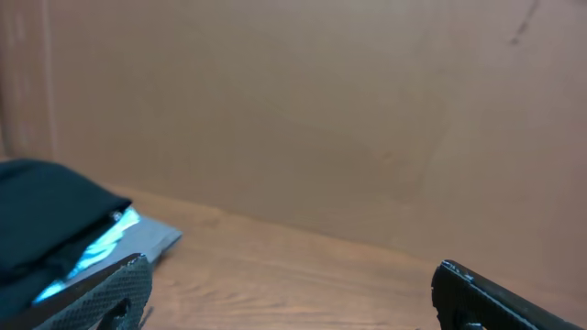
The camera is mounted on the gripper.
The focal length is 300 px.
How far is the spot at pixel (206, 247) from the spot at pixel (358, 229)?
A. 209 millimetres
B. 374 millimetres
C. 670 millimetres
D. 117 millimetres
B
How far is the spot at pixel (466, 259) from the spot at pixel (125, 120)?
A. 1894 millimetres
B. 3930 millimetres
C. 8154 millimetres
D. 913 millimetres
D
How far is the spot at pixel (332, 236) from the spot at pixel (521, 213)?
A. 831 millimetres
B. 1423 millimetres
C. 485 millimetres
C
Where along the depth axis is the spot at pixel (358, 229), counting from the camera?
A. 432 millimetres
B. 751 millimetres
B
